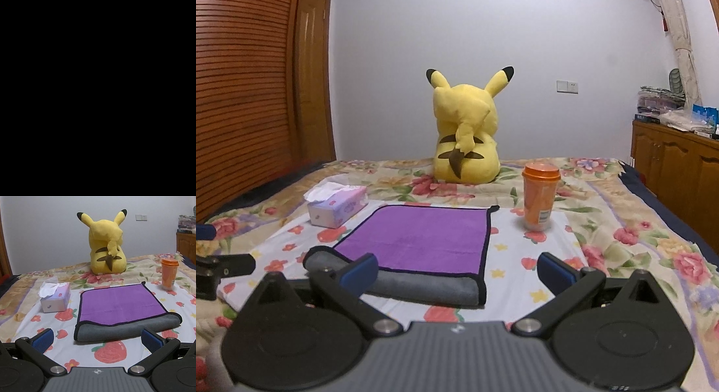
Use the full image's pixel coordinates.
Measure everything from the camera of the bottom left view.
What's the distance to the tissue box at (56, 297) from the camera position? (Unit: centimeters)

~46.4 cm

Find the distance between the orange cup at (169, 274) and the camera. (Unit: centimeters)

~51.9 cm

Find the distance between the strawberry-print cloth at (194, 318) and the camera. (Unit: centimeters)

~35.9 cm

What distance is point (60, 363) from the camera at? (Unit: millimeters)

~277 mm

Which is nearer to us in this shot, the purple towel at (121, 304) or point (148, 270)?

the purple towel at (121, 304)

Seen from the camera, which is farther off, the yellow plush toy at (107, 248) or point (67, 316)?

the yellow plush toy at (107, 248)

